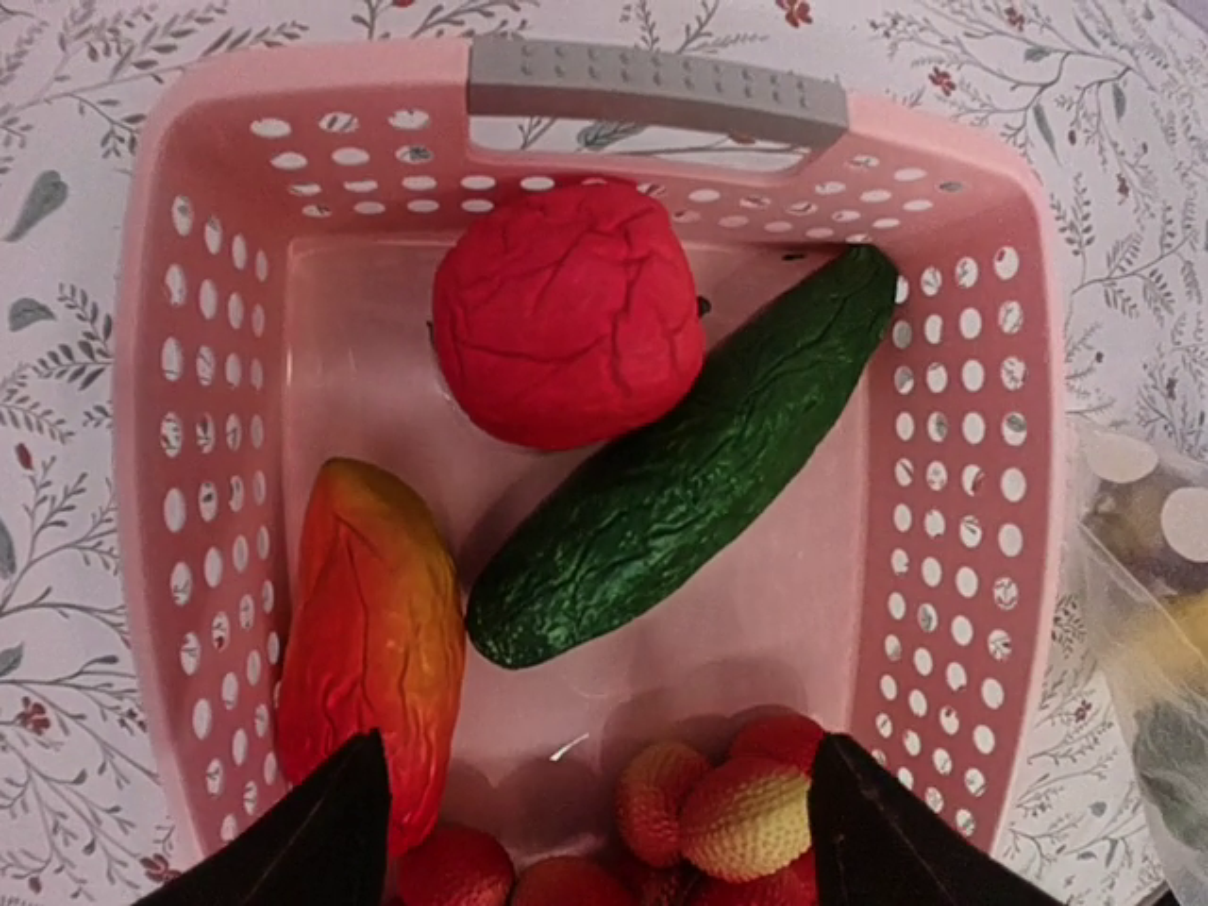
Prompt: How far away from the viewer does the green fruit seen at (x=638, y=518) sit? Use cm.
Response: 15.8 centimeters

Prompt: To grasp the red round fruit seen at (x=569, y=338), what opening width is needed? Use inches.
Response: 2.3 inches

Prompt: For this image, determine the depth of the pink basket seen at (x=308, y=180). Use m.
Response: 0.138 meters

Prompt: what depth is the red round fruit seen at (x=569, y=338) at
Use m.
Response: 0.132 meters

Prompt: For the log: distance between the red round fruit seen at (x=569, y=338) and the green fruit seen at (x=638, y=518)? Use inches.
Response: 2.0 inches

